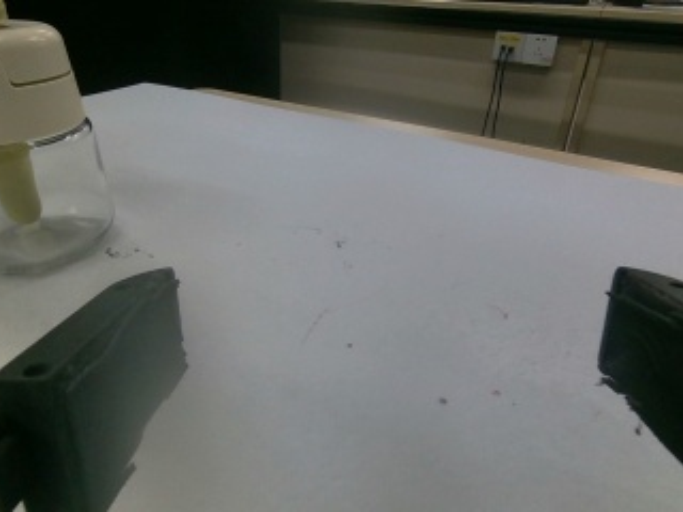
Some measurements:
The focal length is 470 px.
Input: Camera-wise, the point at (325, 77) or the jar @ (3, 137), which is closer? Return JSON.
Output: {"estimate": "jar @ (3, 137)"}
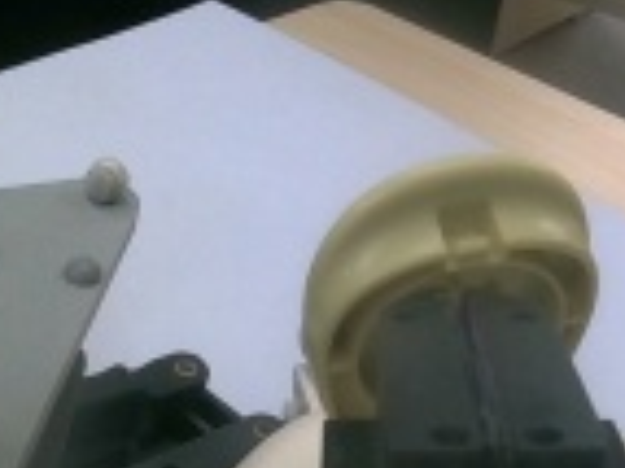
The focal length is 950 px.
Input: Camera-wise, the point at (32, 382) or the point at (277, 334), which is closer? Return JSON.
Output: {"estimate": "point at (32, 382)"}
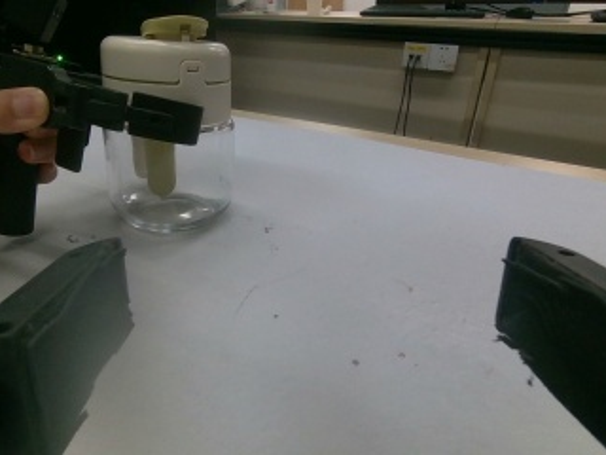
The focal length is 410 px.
Input: Camera-wise, the point at (264, 355) or the wall socket @ (428, 57), which is closer? Return JSON.
Output: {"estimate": "point at (264, 355)"}
